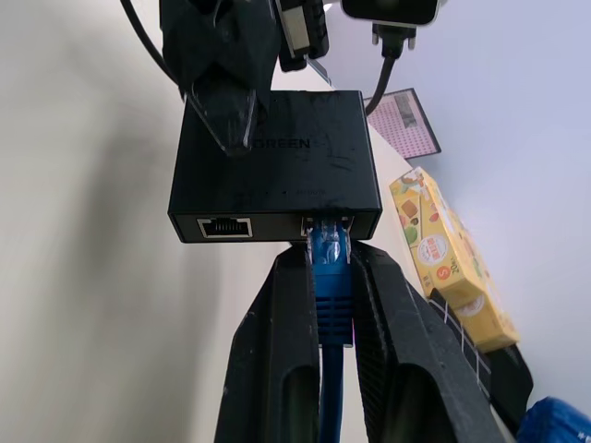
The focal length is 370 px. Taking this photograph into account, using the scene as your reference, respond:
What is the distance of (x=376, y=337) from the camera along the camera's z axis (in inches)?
2.55

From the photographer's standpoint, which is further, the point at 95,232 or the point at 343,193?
the point at 95,232

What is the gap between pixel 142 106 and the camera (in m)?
0.268

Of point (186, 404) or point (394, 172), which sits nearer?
point (186, 404)

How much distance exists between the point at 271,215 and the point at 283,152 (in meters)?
0.020

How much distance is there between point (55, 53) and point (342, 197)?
235 mm

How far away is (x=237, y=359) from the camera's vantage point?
0.064m

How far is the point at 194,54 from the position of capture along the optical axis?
8.2 cm

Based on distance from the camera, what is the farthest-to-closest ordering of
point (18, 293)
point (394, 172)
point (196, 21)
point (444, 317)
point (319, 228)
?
point (394, 172) > point (444, 317) > point (18, 293) > point (319, 228) > point (196, 21)

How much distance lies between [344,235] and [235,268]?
0.551 ft

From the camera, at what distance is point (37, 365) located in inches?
5.77

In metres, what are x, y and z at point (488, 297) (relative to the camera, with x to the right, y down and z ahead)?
(0.270, 0.105, 0.495)

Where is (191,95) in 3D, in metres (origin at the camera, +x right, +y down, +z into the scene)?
(-0.024, -0.031, 0.089)

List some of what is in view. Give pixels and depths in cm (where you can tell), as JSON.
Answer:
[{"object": "blue Ethernet cable", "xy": [331, 305]}, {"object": "box", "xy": [276, 158], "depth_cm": 10.8}]

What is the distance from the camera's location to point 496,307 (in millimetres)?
505

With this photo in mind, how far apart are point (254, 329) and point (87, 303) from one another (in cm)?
13.8

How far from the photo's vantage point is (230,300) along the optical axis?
0.784 ft

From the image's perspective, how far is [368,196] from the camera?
0.104 m
